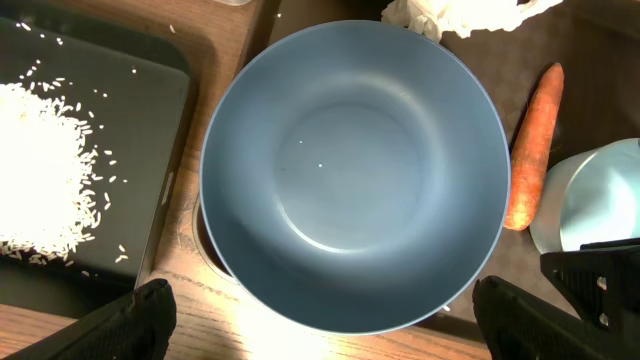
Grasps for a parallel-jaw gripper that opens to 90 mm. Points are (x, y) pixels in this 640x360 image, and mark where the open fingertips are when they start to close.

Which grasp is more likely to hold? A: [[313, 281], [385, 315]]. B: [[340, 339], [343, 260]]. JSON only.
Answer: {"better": "B", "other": "finger_hits_object"}

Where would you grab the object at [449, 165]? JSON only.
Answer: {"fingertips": [[349, 258], [350, 338]]}

